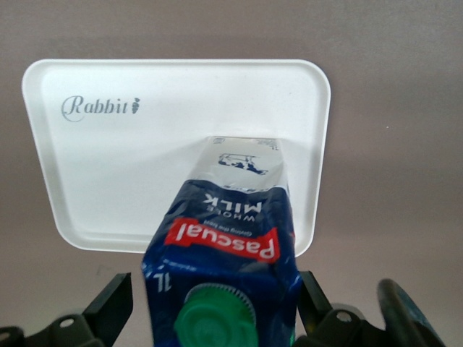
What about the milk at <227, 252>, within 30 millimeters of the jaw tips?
Nope.
